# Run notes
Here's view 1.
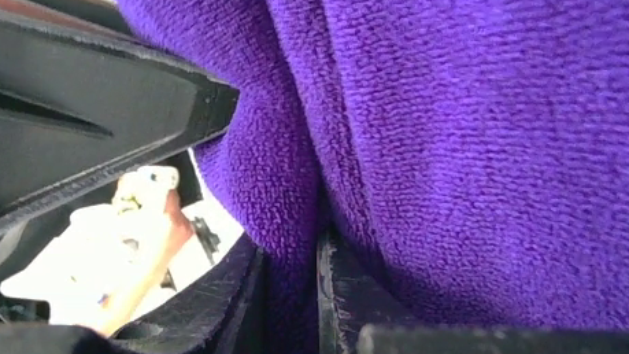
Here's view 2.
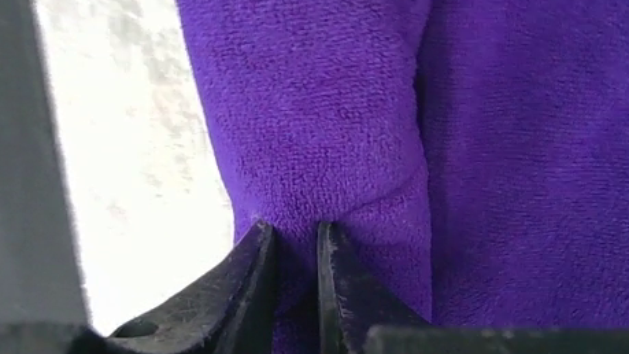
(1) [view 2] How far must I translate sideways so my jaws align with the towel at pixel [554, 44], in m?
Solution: 0.064 metres to the right.
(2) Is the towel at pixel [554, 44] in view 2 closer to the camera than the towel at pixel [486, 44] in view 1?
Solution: No.
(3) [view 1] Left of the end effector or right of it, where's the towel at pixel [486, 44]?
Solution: Right.
